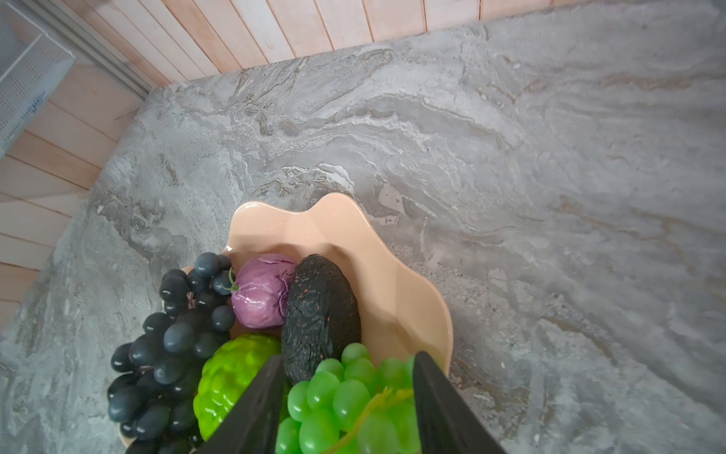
| range the point at column 472, row 108 to the green grapes at column 334, row 396 (inches) | 10 |
| range the point at column 85, row 17 to the point at column 86, row 148 (inches) | 10 |
| range the point at column 123, row 202 to the point at column 231, row 343 (inches) | 18 |
| range the point at column 523, row 333 to the point at column 532, row 83 (inches) | 8 |
